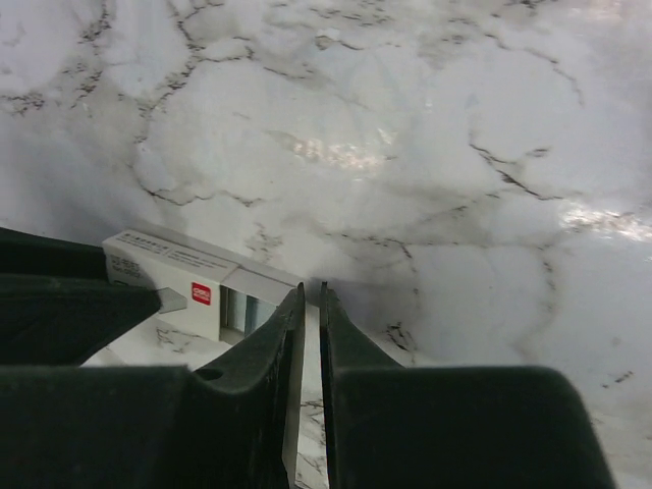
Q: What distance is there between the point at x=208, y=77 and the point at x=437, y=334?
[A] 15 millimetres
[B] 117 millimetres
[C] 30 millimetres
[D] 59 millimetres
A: [B] 117 millimetres
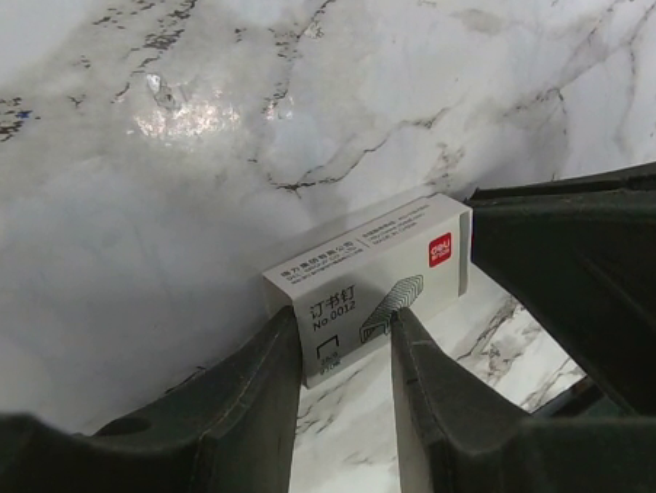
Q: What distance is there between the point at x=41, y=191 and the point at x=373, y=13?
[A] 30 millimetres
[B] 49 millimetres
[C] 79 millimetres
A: [C] 79 millimetres
